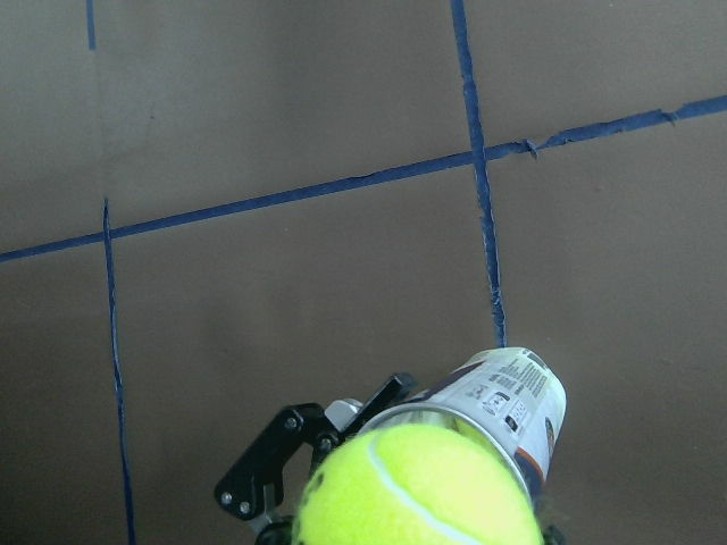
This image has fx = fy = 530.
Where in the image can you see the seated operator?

I can't see the seated operator here.

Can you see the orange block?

no

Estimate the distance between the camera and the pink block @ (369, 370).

No pink block in view, so I can't say.

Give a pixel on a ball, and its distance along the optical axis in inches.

(419, 494), 5.6 inches

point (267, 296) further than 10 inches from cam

yes

